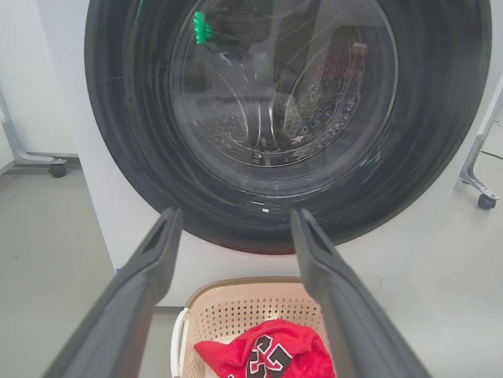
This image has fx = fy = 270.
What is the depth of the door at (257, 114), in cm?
33.3
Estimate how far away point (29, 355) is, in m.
0.499
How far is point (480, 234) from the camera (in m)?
0.875
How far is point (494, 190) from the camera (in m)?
1.133
